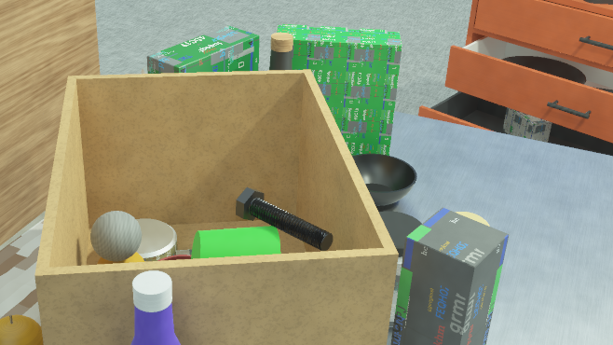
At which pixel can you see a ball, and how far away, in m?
[115, 236], 0.893 m

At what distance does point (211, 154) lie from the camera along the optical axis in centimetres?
106.9

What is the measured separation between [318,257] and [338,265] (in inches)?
0.77

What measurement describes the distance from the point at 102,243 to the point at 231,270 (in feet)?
0.866

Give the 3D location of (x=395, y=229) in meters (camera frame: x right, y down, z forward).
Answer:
(0.099, 0.064, 0.930)

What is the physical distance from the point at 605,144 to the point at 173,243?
1.564 meters

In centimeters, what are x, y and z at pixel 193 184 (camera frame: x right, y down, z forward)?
(-14.9, 1.5, 108.6)

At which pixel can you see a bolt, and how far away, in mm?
(280, 219), 827 mm

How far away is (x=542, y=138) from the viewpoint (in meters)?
2.250

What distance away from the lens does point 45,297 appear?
2.177 ft

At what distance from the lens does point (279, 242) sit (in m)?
0.818

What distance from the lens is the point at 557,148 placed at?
1.375m

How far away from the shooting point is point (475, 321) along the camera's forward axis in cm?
76.7

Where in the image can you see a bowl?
[386, 177]

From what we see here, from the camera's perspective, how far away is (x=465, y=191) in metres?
1.238

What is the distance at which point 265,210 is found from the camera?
84.0cm
